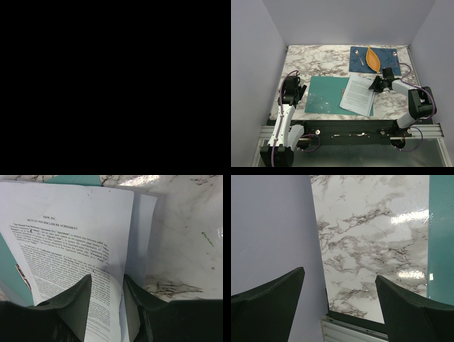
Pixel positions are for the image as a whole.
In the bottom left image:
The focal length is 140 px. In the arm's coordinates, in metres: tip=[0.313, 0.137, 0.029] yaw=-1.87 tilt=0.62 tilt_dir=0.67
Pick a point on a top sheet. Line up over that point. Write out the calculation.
Top sheet: at (69, 237)
Spot straight below the gripper: (110, 273)
Gap right in the image: about -0.050 m
Gap up in the image: about 0.035 m
Image right, in the arm's axes = (cos(yaw), sin(yaw)) = (cos(-1.87), sin(-1.87)) = (-0.295, -0.956)
Image up, in the arm's axes = (-sin(yaw), cos(yaw)) = (0.956, -0.295)
Move = gap right * image right + gap up * image up = -0.050 * (-0.295, -0.956) + 0.035 * (0.956, -0.295) = (0.048, 0.037) m
Target = tip + move = (0.313, 0.137) + (0.048, 0.037) = (0.361, 0.174) m
Distance to move = sqrt(0.048^2 + 0.037^2) = 0.061 m
Lined up before moving (within 0.02 m)? 0.061 >= 0.02, so no
